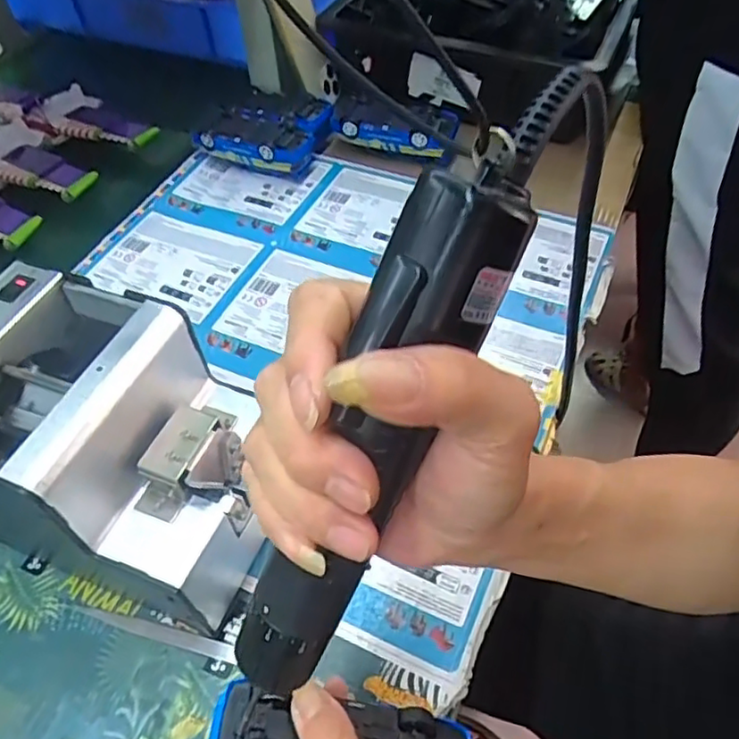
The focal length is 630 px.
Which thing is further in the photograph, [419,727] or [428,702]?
[428,702]

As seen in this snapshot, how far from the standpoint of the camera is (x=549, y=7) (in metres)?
0.645

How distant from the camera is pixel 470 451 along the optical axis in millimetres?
193

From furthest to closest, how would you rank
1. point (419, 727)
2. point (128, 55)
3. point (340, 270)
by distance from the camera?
point (128, 55) → point (340, 270) → point (419, 727)

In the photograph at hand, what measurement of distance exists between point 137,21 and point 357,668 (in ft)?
2.924

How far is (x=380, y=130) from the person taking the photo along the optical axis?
0.662 m

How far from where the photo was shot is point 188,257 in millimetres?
601

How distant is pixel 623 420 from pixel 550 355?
3.011 feet

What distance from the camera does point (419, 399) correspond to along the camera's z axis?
0.165m

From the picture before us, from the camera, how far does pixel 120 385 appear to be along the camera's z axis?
33.1 cm

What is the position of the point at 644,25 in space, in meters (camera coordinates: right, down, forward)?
(0.278, -0.347, 0.639)

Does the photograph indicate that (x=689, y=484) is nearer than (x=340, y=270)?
Yes

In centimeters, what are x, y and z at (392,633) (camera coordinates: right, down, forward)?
(1.4, 15.9, 38.2)

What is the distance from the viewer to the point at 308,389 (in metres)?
0.183

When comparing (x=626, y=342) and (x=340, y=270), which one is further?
(x=626, y=342)

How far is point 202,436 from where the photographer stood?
13.81 inches

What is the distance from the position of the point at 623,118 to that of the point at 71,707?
742 mm

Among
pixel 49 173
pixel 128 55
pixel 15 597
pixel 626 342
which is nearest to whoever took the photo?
pixel 15 597

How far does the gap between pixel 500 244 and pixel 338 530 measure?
3.88 inches

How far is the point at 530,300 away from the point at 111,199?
1.564 feet

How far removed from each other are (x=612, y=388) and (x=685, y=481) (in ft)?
3.571

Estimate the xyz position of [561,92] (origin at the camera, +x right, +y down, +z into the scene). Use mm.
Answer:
(56, -80, 184)

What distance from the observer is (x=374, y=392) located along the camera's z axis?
0.159 meters
